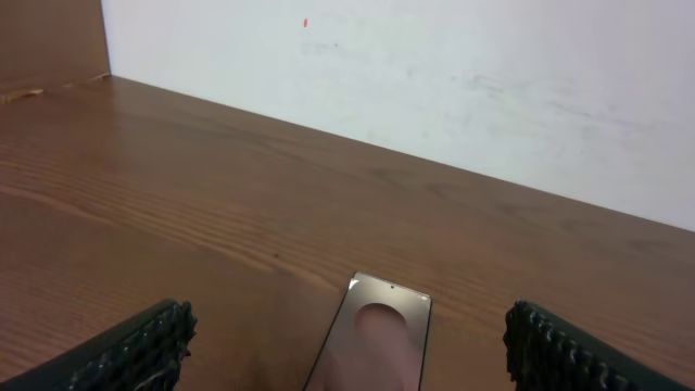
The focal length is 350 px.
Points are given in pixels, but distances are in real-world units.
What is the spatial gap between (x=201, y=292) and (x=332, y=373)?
12.6 cm

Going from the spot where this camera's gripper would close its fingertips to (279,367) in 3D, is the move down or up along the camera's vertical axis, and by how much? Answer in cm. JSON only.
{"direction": "down", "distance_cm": 8.9}

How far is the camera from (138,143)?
46.6 centimetres

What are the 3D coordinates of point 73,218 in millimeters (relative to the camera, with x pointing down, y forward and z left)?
(22, 330, 262)

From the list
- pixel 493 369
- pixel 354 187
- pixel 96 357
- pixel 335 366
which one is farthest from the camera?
pixel 354 187

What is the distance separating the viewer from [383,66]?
1.817 feet

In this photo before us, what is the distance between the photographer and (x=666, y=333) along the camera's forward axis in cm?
36.3

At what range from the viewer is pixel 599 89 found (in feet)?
1.701

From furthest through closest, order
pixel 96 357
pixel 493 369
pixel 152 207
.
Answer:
pixel 152 207 → pixel 493 369 → pixel 96 357

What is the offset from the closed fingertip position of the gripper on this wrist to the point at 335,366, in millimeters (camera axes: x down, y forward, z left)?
(92, 164, 11)

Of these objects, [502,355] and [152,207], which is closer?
[502,355]

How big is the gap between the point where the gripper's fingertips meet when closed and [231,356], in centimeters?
19.5

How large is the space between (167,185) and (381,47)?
0.363m

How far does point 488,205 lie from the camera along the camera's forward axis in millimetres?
522

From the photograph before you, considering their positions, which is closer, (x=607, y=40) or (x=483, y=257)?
(x=483, y=257)

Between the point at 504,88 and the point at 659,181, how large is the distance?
30.5cm

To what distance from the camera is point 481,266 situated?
396 mm

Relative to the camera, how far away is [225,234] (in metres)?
0.356

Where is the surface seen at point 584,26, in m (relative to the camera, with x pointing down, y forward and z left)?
(-0.235, 0.485, -0.326)

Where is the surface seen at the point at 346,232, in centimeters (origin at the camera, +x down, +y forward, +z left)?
(4.2, 39.8, 0.4)

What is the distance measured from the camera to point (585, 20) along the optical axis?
481 millimetres

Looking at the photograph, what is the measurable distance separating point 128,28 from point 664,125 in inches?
34.40

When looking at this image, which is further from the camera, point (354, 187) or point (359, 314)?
point (354, 187)

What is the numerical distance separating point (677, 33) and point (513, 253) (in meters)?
0.379

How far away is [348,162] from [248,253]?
0.817 ft

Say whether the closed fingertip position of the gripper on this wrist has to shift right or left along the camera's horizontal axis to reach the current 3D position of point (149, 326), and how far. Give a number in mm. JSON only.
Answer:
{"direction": "left", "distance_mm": 46}

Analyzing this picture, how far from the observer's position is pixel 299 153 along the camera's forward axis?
21.10 inches
